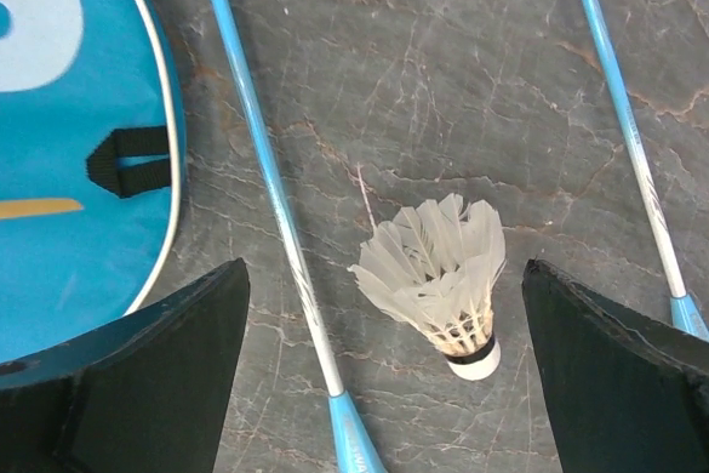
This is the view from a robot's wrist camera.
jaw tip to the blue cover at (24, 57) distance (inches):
6.4
